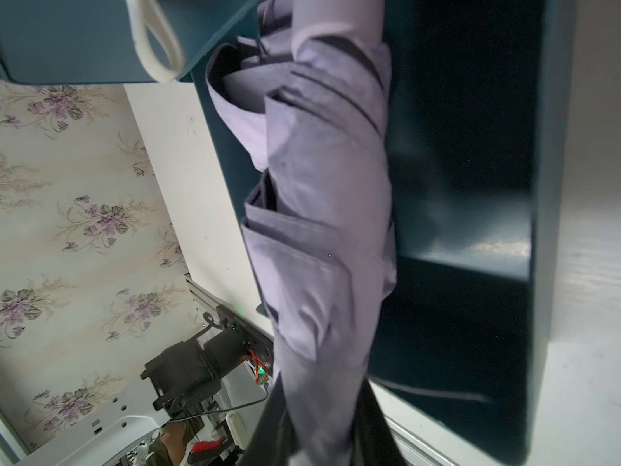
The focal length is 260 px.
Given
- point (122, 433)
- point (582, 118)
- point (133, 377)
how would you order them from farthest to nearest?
1. point (133, 377)
2. point (122, 433)
3. point (582, 118)

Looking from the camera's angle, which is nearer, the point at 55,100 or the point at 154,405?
the point at 154,405

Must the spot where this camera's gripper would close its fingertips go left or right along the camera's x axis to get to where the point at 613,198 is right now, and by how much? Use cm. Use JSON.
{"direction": "right", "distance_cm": 11.2}

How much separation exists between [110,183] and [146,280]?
0.223 metres

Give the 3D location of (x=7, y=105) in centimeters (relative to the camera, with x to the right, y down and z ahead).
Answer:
(-54.3, -21.2, 47.9)

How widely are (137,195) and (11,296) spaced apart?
276 mm

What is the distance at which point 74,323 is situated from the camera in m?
0.567

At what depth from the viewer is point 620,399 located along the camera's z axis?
116 mm

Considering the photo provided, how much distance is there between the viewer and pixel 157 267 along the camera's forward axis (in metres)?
0.657

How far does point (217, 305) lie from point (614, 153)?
0.587m

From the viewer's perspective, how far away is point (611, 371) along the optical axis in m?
0.116

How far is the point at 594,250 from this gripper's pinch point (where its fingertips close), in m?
0.123

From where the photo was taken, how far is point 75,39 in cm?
11.1

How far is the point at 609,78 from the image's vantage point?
0.282 ft

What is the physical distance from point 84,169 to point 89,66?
1.862 feet

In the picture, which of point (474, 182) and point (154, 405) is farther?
point (154, 405)

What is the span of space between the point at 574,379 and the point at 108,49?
26.7 cm

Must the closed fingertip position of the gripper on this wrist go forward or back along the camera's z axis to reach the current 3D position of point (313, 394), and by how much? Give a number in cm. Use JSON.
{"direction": "back", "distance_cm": 3.1}

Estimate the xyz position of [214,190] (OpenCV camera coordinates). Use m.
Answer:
(-0.136, -0.057, 0.375)

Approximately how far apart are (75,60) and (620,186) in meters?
0.228

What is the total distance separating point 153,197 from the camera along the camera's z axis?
2.090 feet

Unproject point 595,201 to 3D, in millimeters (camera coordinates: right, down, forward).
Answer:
(112, -12, 100)

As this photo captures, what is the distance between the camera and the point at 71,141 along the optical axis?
21.14 inches

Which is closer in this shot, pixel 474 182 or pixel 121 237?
pixel 474 182

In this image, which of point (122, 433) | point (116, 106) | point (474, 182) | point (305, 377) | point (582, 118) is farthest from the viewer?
point (116, 106)

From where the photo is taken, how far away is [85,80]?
0.424 ft

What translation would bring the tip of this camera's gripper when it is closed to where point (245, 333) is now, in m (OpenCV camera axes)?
(-0.112, 0.109, 0.352)
